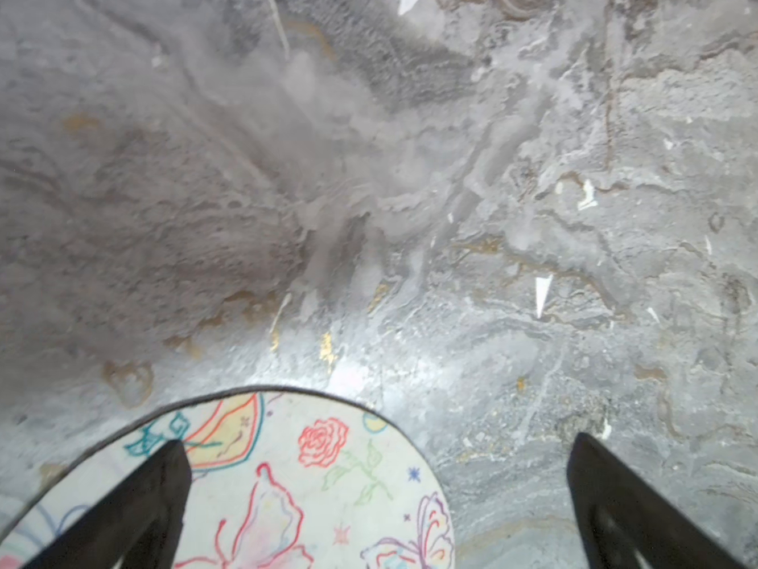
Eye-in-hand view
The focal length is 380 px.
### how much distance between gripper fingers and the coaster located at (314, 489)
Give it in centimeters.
7.3 centimeters in a straight line.

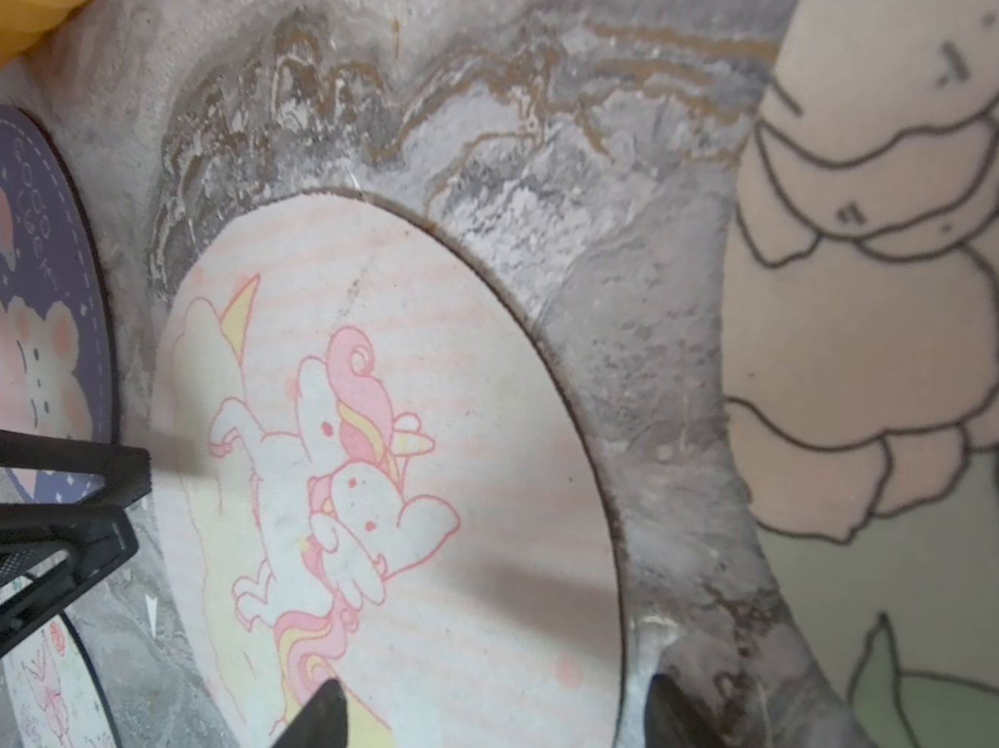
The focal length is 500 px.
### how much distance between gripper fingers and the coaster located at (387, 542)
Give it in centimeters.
5.2 centimeters in a straight line.

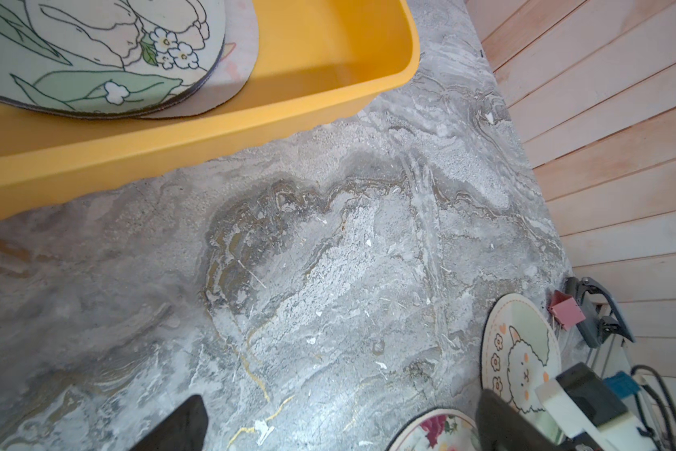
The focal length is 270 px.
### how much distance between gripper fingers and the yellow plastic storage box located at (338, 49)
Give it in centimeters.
27.8 centimeters in a straight line.

